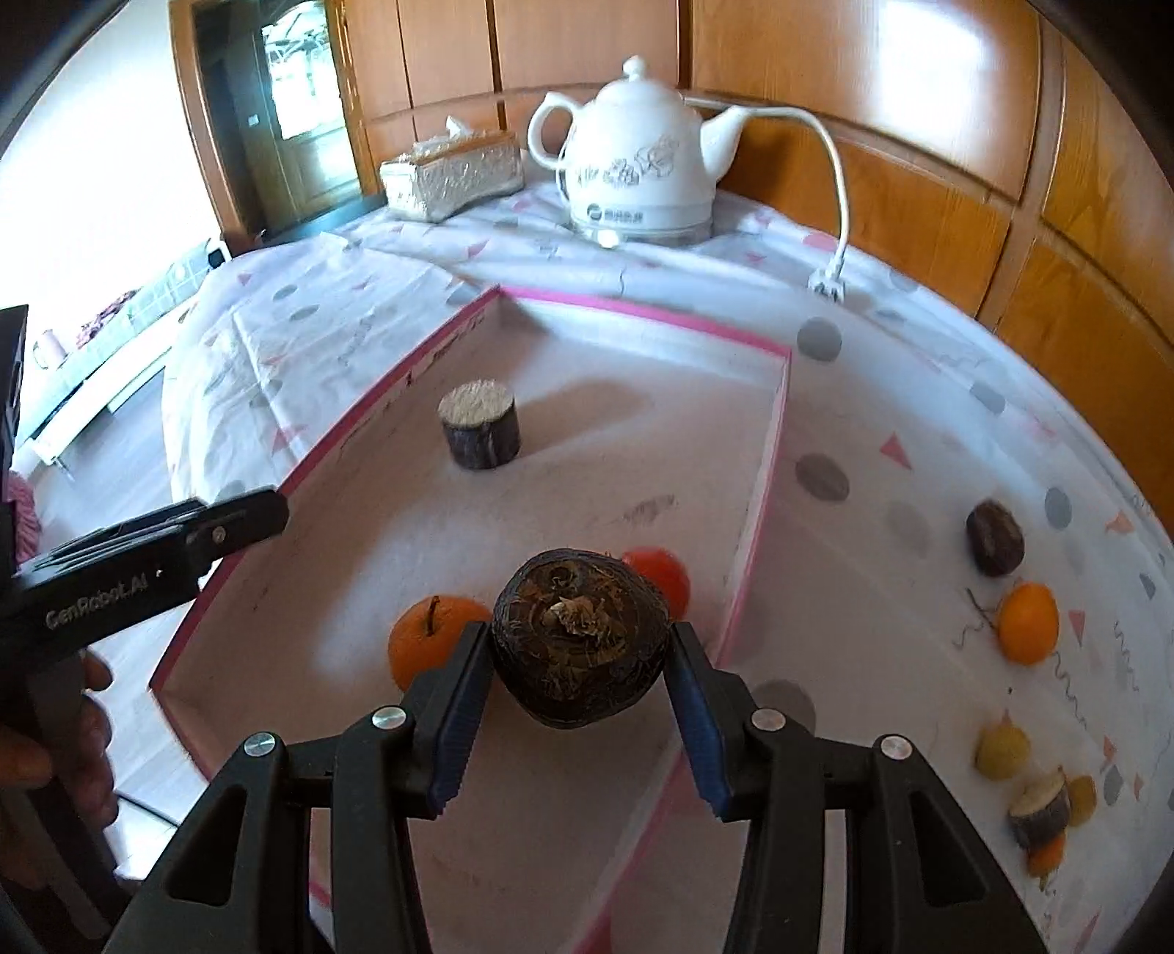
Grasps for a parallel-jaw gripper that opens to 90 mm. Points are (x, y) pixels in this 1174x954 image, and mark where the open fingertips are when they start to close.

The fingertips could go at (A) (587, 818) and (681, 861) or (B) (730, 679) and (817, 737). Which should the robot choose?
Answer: A

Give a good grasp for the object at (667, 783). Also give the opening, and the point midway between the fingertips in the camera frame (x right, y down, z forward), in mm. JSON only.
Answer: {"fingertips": [[601, 806], [687, 832]], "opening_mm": 28, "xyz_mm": [21, 92, 111]}

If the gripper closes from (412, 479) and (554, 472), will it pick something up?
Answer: No

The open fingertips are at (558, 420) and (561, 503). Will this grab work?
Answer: No

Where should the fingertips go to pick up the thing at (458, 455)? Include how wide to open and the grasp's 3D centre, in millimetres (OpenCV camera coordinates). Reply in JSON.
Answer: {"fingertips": [[429, 454], [542, 420]], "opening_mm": 55, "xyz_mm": [-42, -35, 206]}

